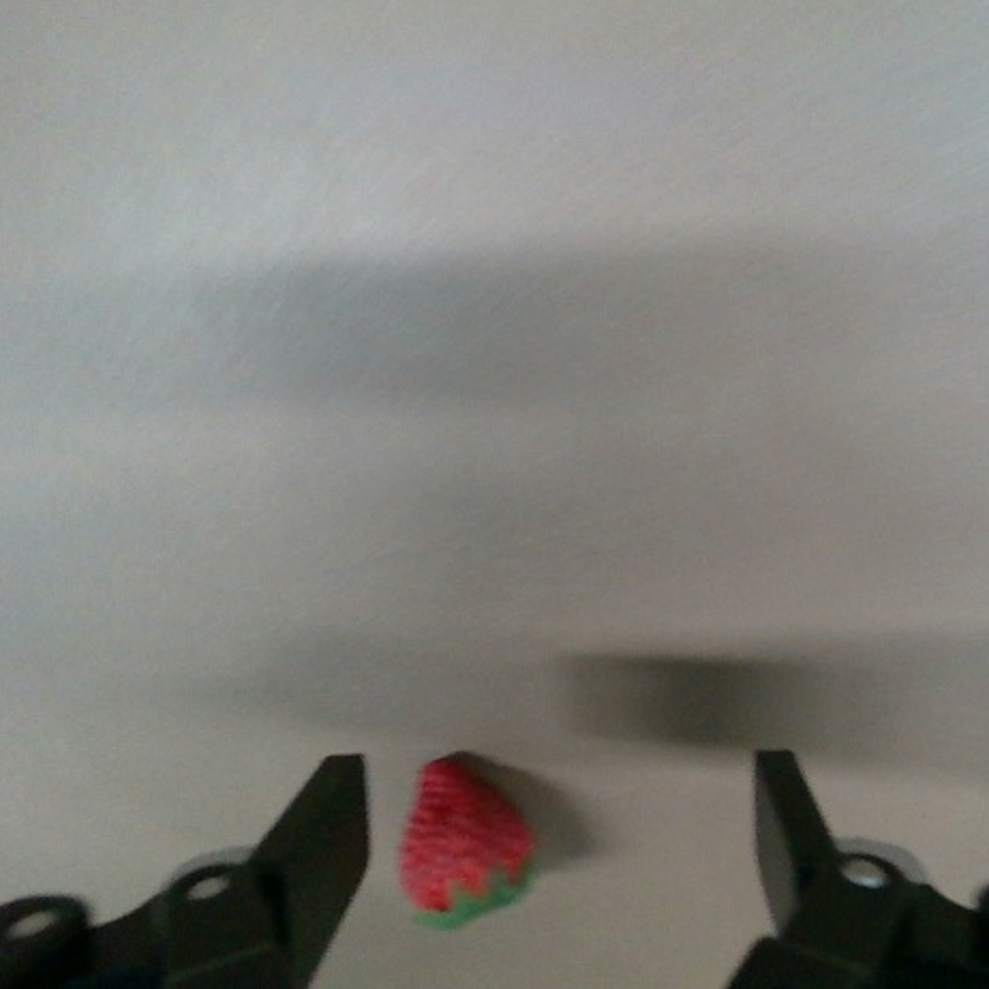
Figure out the distance from the fingertips to the red strawberry at 465,844. The red strawberry at 465,844 is located 0.044 metres from the end effector's fingertips.
